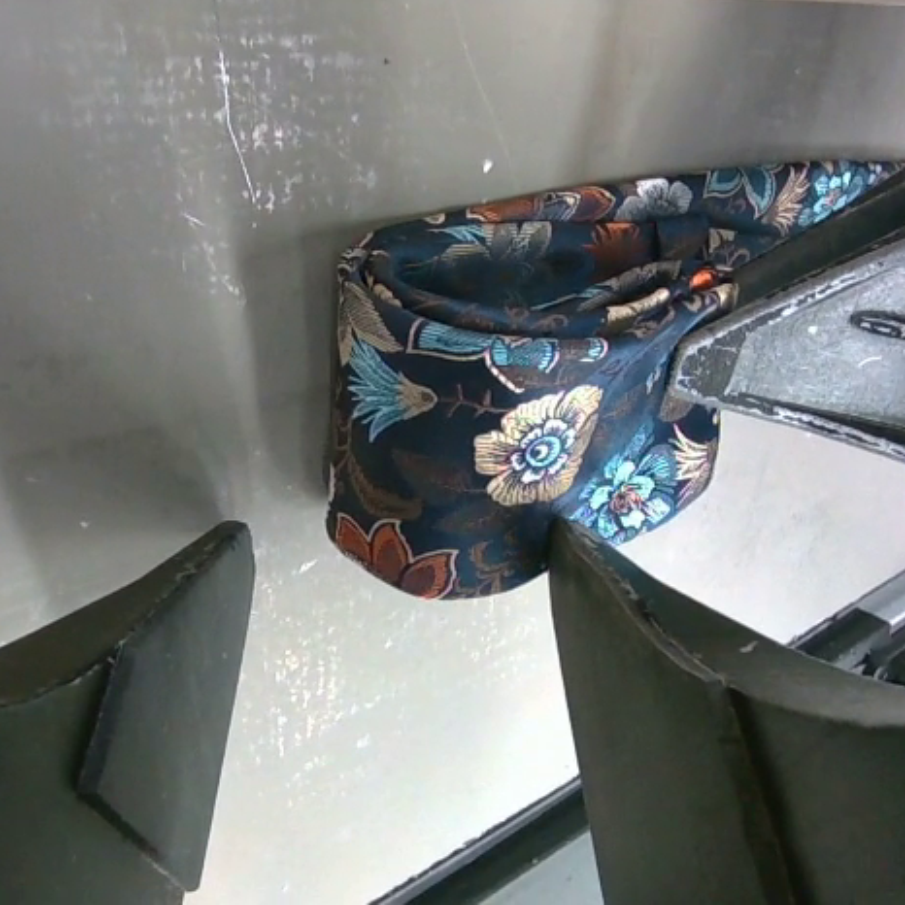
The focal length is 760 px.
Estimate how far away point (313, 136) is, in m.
0.132
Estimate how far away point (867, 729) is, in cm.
4.6
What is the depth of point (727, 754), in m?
0.066
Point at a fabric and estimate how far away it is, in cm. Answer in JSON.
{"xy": [509, 331], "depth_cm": 13.0}
